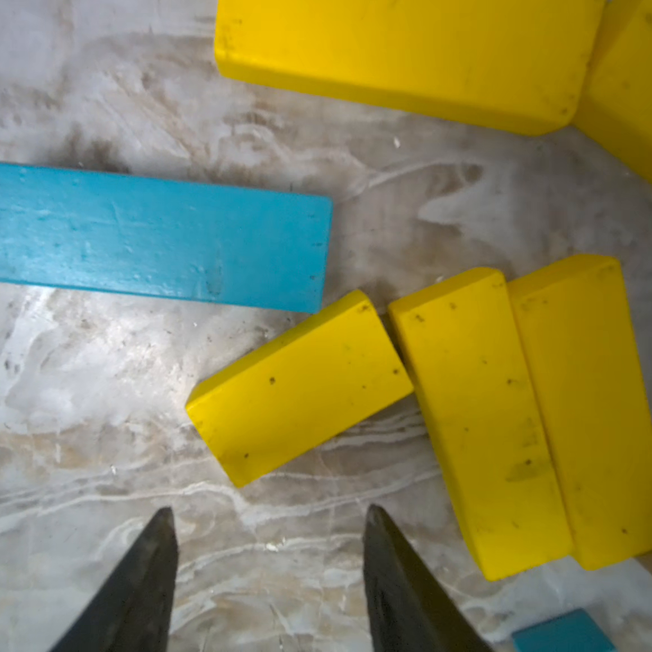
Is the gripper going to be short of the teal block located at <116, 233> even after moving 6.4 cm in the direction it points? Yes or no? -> No
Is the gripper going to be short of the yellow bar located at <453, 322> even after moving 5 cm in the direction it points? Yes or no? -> No
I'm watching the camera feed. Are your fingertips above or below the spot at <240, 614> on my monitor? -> The fingertips appear above the spot at <240, 614> in the picture.
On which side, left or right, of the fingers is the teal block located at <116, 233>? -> Left, that's it.
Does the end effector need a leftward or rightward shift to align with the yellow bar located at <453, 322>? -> Right.
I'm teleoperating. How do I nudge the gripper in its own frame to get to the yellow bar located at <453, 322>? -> You'd move 5.0 cm to the right, 3.9 cm up and 3.0 cm forward.
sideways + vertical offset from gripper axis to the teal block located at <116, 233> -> To line the gripper up with the teal block located at <116, 233> in its own frame, it should move 4.1 cm to the left and 6.1 cm up.
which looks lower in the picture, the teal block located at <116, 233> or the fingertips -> In the picture, the fingertips appear lower than the teal block located at <116, 233>.
